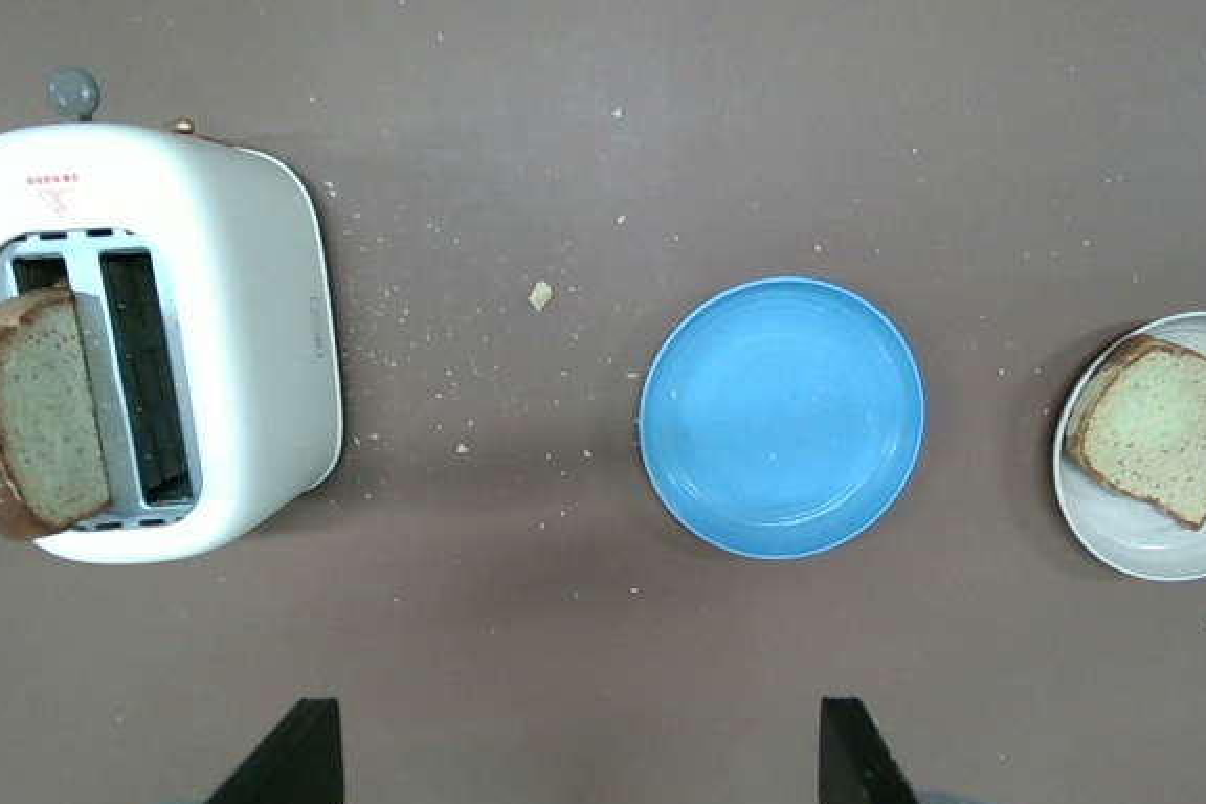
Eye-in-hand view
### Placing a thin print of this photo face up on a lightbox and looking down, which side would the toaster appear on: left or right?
Left.

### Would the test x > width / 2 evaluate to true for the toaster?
No.

